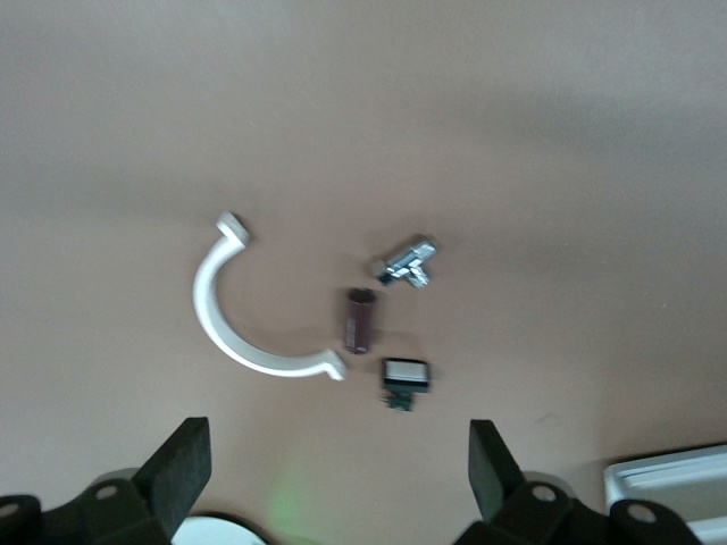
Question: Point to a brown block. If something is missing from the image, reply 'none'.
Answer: 358,320

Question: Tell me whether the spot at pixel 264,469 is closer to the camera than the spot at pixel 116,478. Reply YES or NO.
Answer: NO.

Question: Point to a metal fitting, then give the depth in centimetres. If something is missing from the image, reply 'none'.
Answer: 406,261, 40.1 cm

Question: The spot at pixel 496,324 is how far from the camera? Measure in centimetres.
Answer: 44.9

